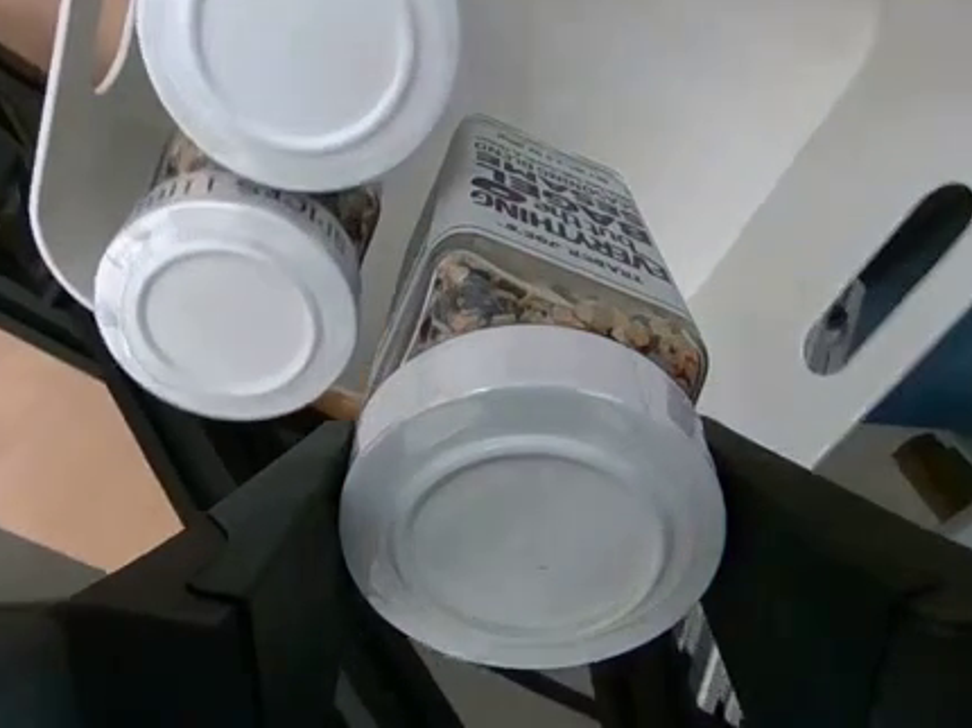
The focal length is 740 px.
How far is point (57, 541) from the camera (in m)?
0.327
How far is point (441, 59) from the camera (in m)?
0.102
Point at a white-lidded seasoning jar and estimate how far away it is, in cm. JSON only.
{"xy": [534, 498], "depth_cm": 8.4}
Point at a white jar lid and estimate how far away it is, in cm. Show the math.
Pixel: (229, 283)
Edges: (101, 257), (353, 338)
Size in the image = sqrt((353 - 101)^2 + (338 - 257)^2) = 265 px
Real size: about 4.2 cm
Depth = focal length * real size / size in the image = 740 * 4.2 / 265 = 11.7 cm
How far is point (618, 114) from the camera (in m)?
0.219
